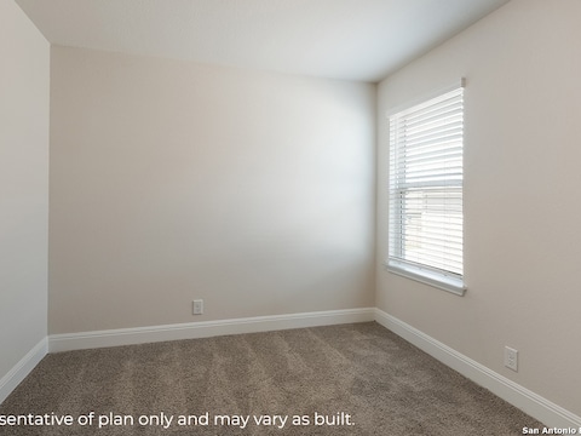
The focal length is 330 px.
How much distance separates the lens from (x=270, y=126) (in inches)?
122

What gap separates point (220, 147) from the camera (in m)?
2.97

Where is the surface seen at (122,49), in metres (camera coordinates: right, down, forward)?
(-1.35, -1.36, 2.63)

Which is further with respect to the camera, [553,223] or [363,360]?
[363,360]

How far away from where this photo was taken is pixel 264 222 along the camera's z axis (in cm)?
312

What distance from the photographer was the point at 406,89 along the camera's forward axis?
3012 millimetres

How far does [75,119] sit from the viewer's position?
2.59 metres

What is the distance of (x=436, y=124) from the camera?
2697 millimetres

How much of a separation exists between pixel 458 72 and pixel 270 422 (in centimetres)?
260

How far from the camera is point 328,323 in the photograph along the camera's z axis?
11.0 feet

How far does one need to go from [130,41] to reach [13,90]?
89 centimetres

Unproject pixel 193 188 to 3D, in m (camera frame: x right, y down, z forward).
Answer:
(-0.86, -0.26, 2.91)

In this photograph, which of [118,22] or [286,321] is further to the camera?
[286,321]

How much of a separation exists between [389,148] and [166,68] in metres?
2.14

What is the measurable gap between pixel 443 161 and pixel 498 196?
0.56m

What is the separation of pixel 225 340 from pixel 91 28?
262cm

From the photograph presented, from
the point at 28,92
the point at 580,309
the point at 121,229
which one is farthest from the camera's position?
the point at 121,229

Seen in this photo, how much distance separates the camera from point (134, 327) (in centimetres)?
279

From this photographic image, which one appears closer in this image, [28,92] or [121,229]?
[28,92]

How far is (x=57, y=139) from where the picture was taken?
8.36ft

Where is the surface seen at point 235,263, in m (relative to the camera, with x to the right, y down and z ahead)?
(-0.51, 0.42, 3.05)

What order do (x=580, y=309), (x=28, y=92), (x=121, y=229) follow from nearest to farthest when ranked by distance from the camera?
(x=580, y=309)
(x=28, y=92)
(x=121, y=229)

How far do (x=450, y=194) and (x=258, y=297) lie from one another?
6.09 feet
